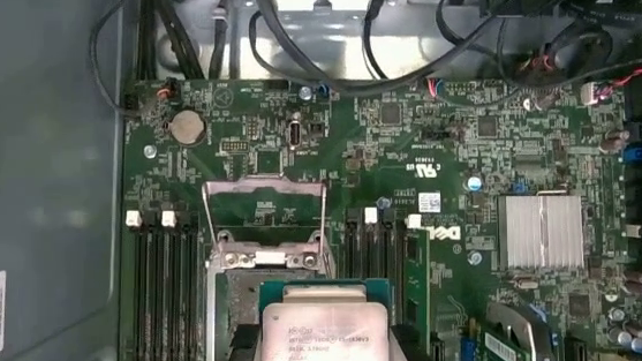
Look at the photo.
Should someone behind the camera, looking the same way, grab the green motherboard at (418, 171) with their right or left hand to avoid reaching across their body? right
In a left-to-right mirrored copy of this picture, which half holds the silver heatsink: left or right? left
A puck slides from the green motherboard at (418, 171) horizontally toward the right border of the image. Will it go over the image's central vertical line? no
